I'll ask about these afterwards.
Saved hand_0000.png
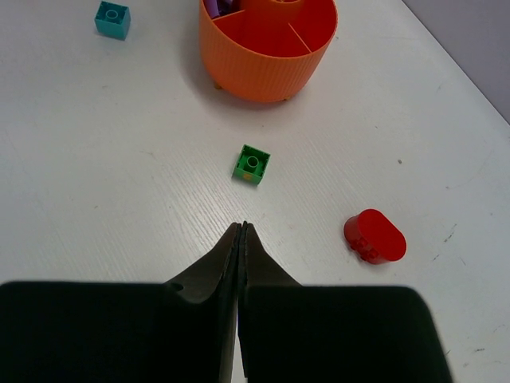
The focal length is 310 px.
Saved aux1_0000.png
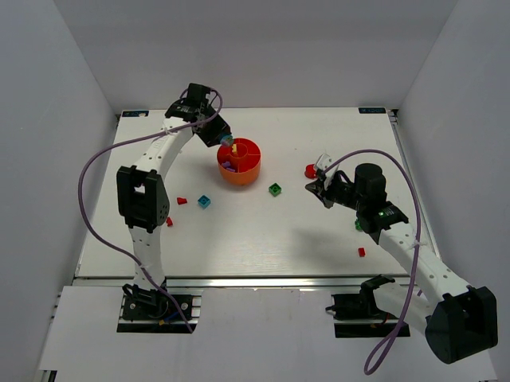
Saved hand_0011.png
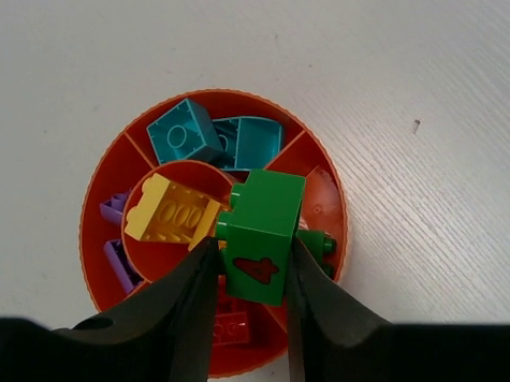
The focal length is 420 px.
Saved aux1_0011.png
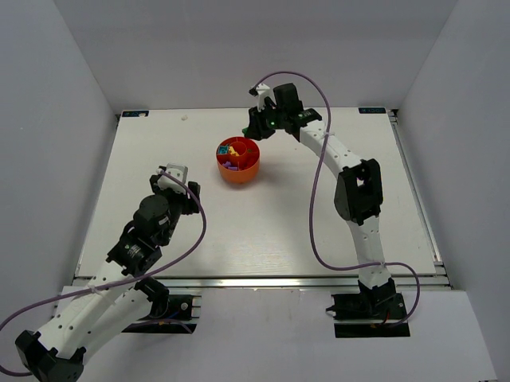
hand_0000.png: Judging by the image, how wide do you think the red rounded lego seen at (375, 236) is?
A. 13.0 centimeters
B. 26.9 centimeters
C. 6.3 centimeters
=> C
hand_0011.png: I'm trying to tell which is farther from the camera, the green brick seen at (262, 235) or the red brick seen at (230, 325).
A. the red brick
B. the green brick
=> A
